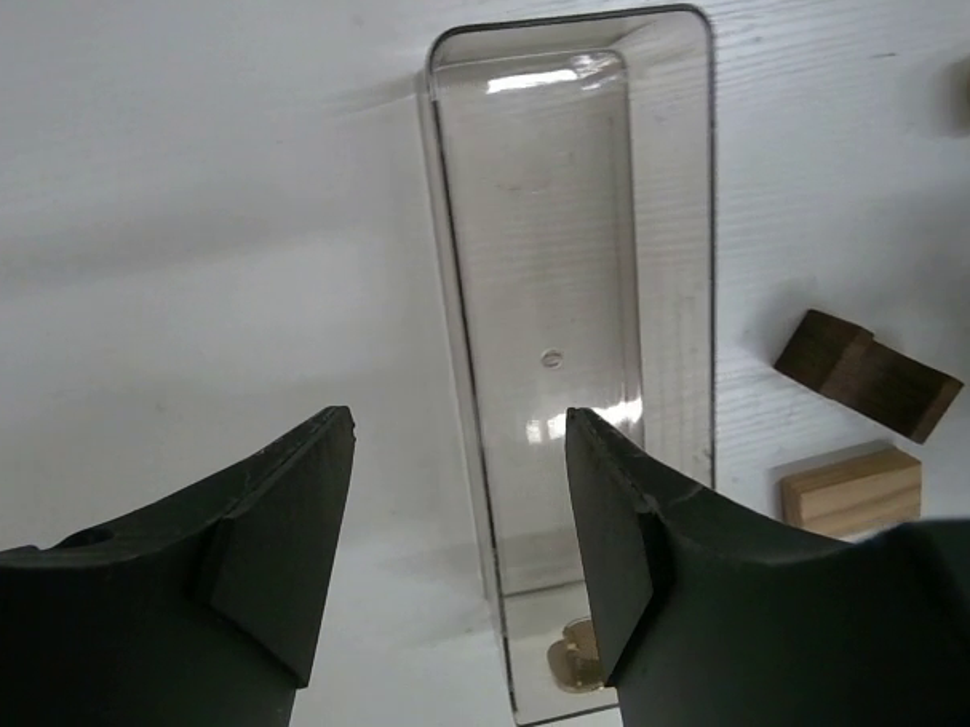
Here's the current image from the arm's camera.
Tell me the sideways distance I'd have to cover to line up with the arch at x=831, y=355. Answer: right 14.4 cm
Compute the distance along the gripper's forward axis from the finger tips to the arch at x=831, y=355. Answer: 7.0 cm
